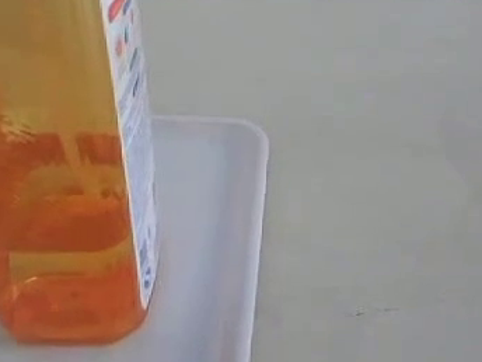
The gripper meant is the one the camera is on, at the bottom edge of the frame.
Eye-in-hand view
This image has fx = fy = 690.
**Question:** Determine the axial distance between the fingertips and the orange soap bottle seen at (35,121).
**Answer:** 145 mm

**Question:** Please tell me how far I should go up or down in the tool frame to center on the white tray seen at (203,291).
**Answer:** 107 mm down

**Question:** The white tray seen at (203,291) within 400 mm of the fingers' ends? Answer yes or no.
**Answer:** Yes

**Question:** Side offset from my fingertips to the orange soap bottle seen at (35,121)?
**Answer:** 74 mm to the left

